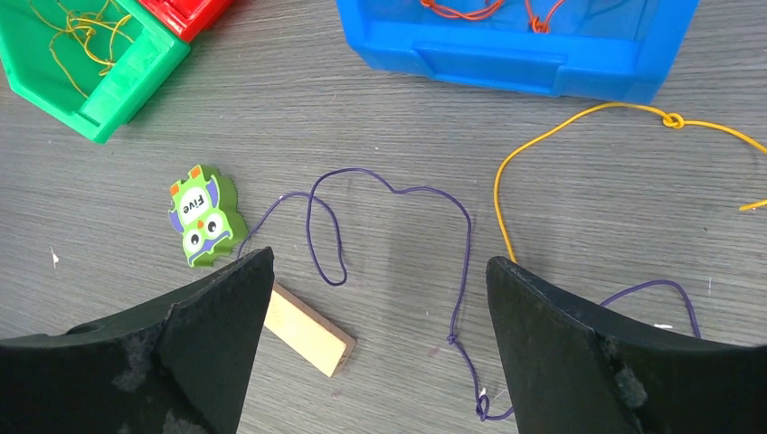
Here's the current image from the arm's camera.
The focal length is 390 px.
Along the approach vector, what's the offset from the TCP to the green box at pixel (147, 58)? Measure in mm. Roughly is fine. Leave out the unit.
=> 208
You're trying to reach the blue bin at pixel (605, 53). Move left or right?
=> right
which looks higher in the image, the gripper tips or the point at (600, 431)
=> the gripper tips
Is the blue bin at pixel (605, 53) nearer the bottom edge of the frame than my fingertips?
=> no
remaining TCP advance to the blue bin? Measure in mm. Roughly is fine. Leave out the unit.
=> 75
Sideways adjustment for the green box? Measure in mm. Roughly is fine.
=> left 185
